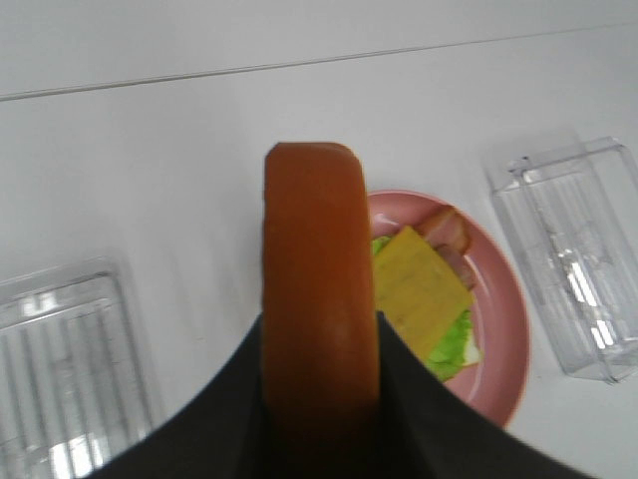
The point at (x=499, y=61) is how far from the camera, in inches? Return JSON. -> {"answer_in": 20.5}
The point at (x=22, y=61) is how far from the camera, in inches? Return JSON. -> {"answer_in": 14.5}
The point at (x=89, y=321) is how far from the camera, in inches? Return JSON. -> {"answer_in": 12.9}
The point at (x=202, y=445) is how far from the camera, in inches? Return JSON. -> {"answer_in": 2.6}
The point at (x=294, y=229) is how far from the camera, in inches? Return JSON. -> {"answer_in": 3.3}
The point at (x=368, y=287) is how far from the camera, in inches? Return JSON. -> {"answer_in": 3.3}
